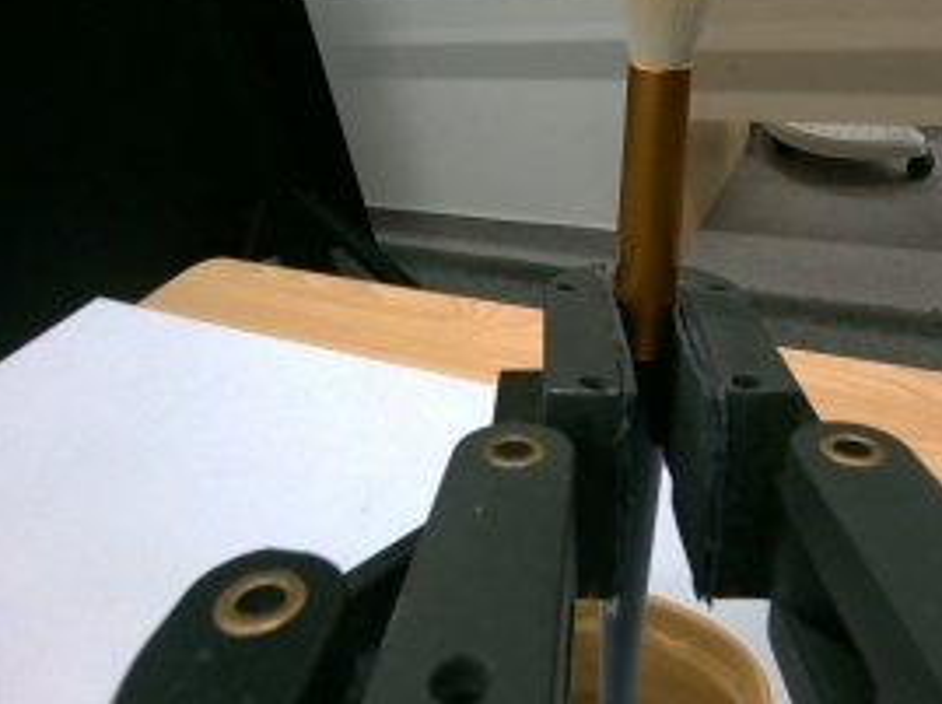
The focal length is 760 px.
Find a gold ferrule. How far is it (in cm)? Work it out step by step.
Location: (656, 127)
Edges: (641, 359), (659, 72)
Apparent size = sqrt((659 - 641)^2 + (359 - 72)^2) = 288 px
True size: about 3.7 cm
Depth = focal length * true size / apparent size = 760 * 3.7 / 288 = 9.8 cm
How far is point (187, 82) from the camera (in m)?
1.42
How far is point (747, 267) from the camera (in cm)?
158.8
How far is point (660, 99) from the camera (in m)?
0.09
